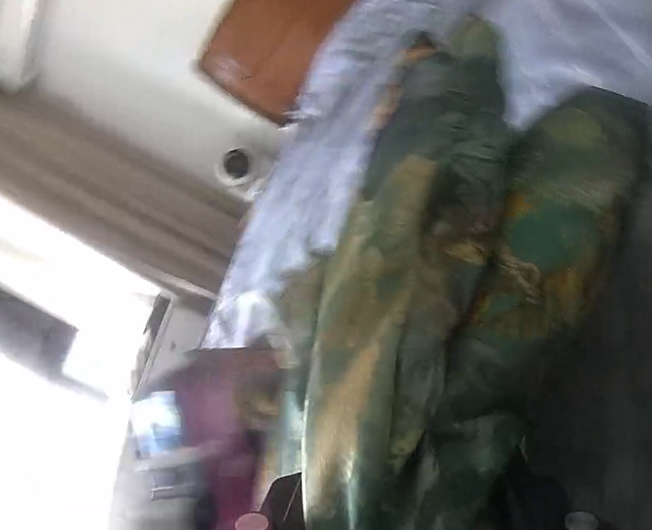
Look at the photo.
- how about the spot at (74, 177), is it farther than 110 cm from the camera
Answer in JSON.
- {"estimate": true}
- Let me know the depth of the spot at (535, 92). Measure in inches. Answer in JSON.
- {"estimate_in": 13.4}
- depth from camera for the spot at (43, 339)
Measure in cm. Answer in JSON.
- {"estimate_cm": 258.7}
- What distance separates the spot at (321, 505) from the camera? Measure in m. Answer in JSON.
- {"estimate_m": 0.076}
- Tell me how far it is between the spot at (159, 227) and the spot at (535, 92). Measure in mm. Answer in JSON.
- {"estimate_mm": 2269}
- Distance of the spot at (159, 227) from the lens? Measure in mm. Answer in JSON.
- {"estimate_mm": 2320}
